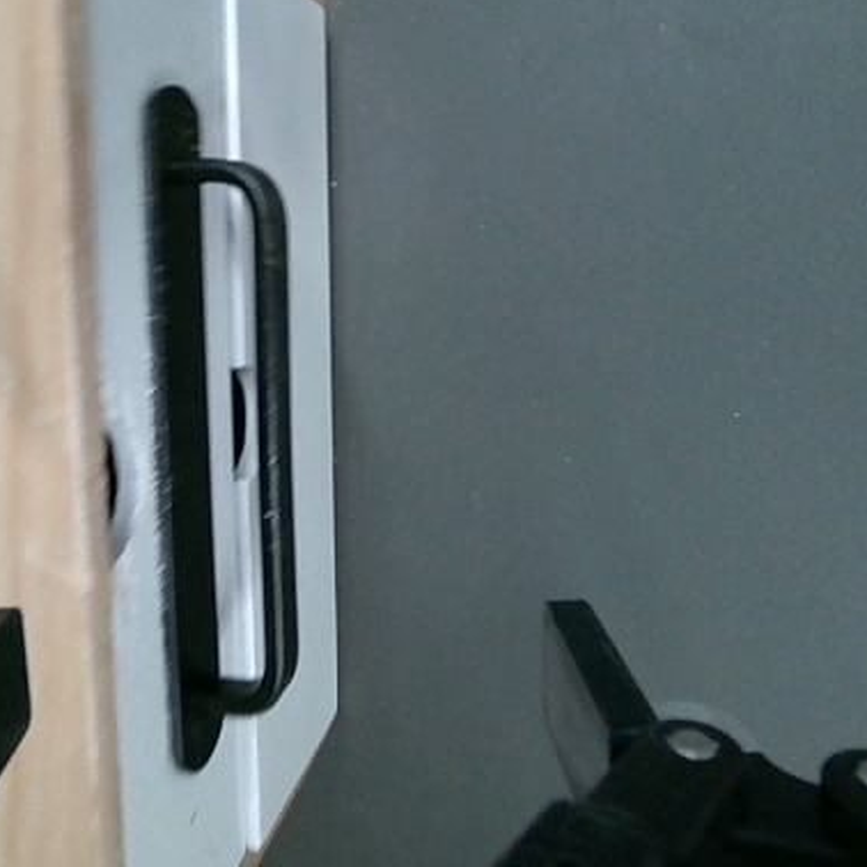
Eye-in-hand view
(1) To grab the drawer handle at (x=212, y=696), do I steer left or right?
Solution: left
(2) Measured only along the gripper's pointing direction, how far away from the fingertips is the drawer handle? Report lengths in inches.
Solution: 4.0
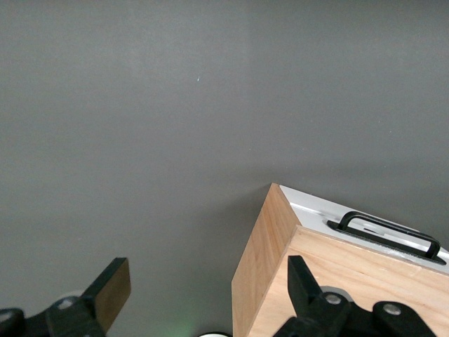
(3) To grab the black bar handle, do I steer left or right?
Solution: right
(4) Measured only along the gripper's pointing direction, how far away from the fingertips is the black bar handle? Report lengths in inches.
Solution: 10.3
